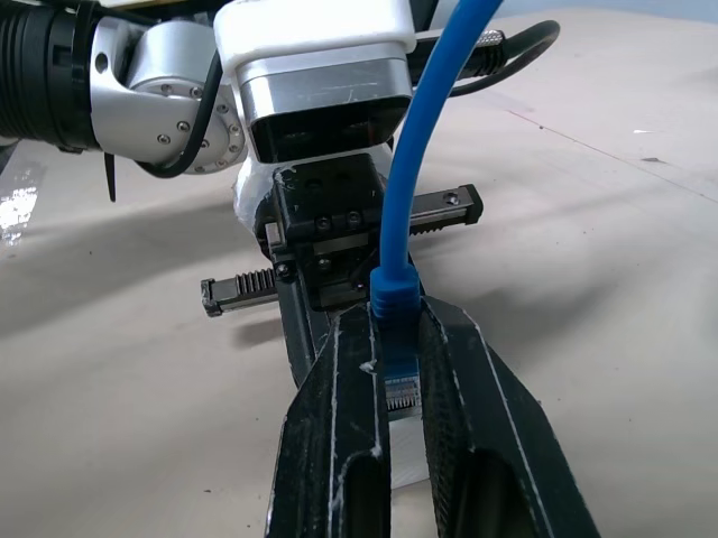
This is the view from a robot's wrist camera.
[request] Relative to the camera, is point [246, 479] farther off than point [182, 155]? Return a boolean.
[reply] False
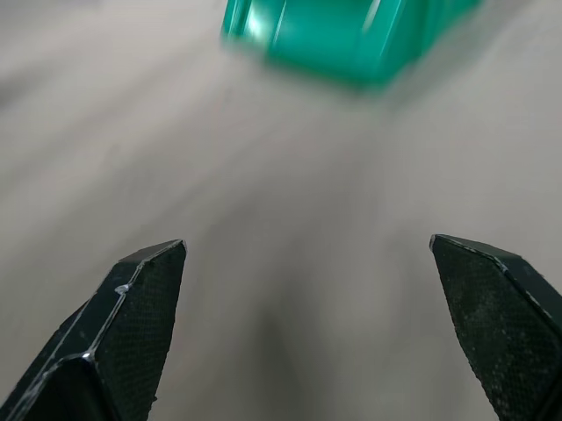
[request] Relative to the camera, is point [394, 32] farther off than point [282, 39]? Return a boolean.
[reply] False
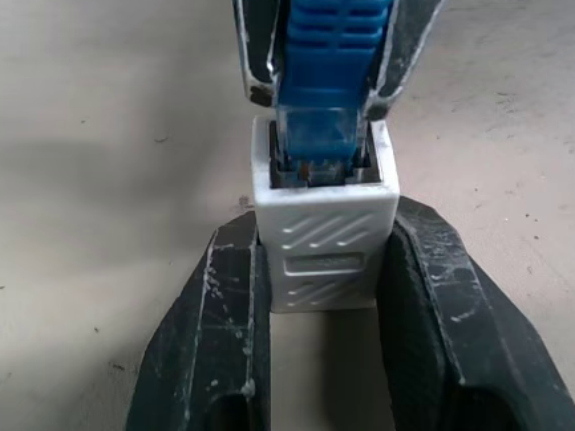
[request] Relative to the camera, is point [345, 105] farther off than point [478, 110]? Return a boolean.
[reply] False
